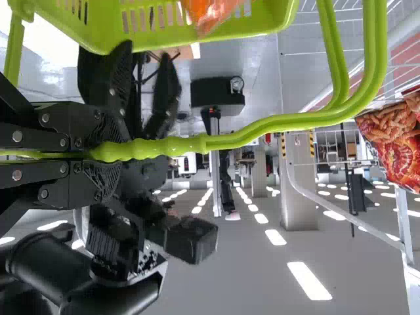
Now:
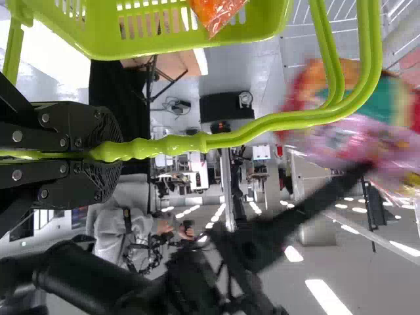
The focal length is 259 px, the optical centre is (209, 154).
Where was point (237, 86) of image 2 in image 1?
[228, 71]
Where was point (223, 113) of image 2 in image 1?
[214, 99]
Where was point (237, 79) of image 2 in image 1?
[228, 64]
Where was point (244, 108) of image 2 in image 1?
[235, 94]
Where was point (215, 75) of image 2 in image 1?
[207, 59]
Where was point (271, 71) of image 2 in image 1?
[264, 57]
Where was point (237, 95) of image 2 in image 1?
[229, 80]
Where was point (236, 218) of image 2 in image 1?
[223, 203]
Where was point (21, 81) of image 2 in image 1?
[3, 56]
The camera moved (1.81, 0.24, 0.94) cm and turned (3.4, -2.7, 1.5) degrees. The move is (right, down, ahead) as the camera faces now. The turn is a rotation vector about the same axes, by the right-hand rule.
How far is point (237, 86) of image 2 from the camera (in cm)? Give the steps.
Same point in image 1: (228, 71)
Lens distortion: small
With the camera's turn undone = (228, 71) rotated by (-3.4, 2.7, -1.5) degrees = (238, 87)
Disparity in x = 238 - 237 = 1 px, too small to triangulate
Depth by eye: about 264.9 cm
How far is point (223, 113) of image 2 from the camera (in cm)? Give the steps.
Same point in image 1: (214, 99)
Lens distortion: small
With the camera's turn undone = (214, 99) rotated by (-3.4, 2.7, -1.5) degrees = (225, 115)
Disparity in x = 225 - 223 = 2 px, too small to triangulate
Depth by eye: about 275.4 cm
